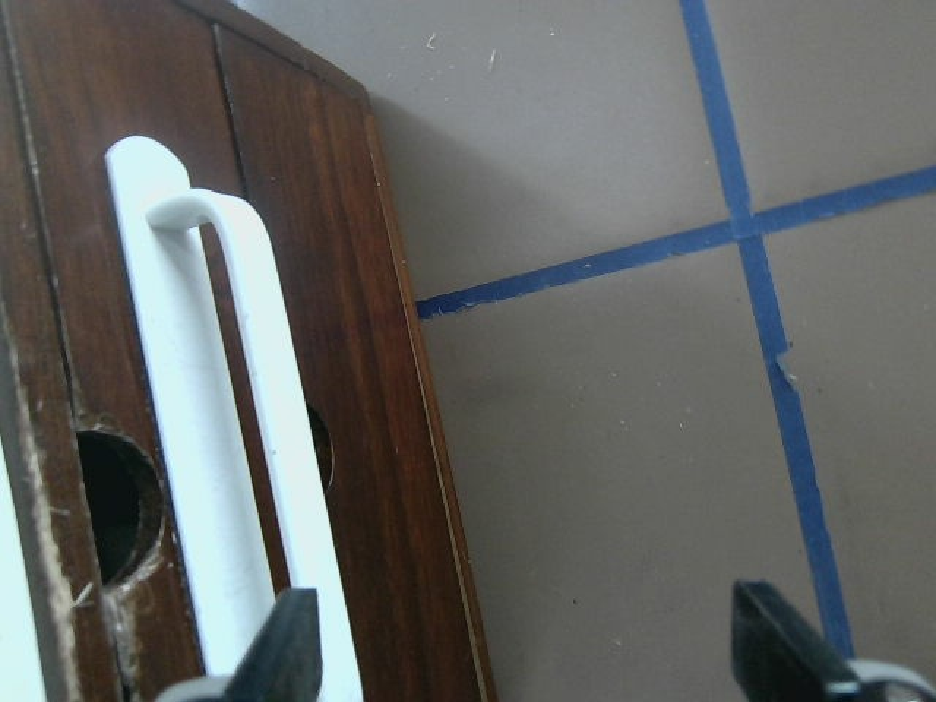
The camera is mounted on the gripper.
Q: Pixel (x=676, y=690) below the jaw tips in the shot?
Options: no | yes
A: yes
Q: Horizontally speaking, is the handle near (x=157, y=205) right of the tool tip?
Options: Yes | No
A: No
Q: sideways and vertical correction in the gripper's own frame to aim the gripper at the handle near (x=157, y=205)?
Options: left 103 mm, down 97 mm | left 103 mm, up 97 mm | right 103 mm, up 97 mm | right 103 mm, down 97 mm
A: left 103 mm, up 97 mm
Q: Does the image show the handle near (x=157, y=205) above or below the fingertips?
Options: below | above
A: above
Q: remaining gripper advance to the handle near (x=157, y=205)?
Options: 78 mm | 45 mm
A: 45 mm
